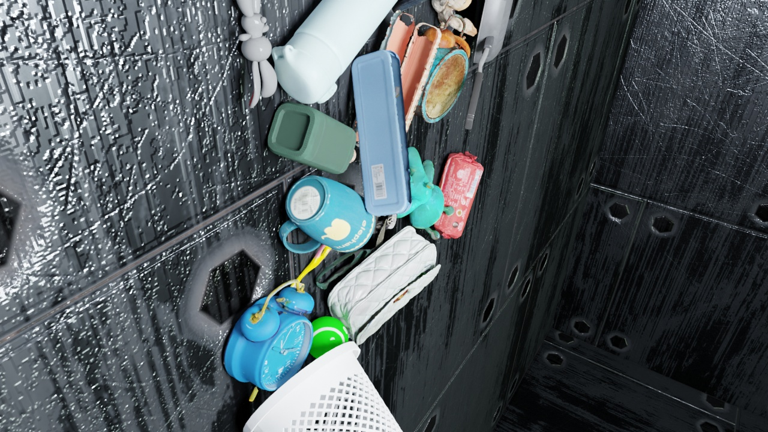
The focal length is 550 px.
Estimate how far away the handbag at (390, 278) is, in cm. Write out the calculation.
Edge pixels: (343, 324), (433, 243)
Real size ≈ 19.5 cm
Size in the image = √((433 - 343)² + (324 - 243)²) = 121 px
Distance = focal length · real size / size in the image = 550 · 19.5 / 121 = 88.6 cm
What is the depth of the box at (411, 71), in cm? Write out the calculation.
Edge pixels: (439, 29), (404, 123)
Real size ≈ 13.6 cm
Size in the image = √((439 - 404)² + (123 - 29)²) = 100 px
Distance = focal length · real size / size in the image = 550 · 13.6 / 100 = 74.8 cm
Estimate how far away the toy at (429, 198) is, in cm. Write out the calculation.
Edge pixels: (409, 147), (436, 239)
Real size ≈ 16.8 cm
Size in the image = √((436 - 409)² + (239 - 147)²) = 96 px
Distance = focal length · real size / size in the image = 550 · 16.8 / 96 = 96.2 cm
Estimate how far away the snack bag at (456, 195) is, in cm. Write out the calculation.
Edge pixels: (469, 152), (442, 236)
Real size ≈ 17.2 cm
Size in the image = √((469 - 442)² + (236 - 152)²) = 88 px
Distance = focal length · real size / size in the image = 550 · 17.2 / 88 = 107.5 cm
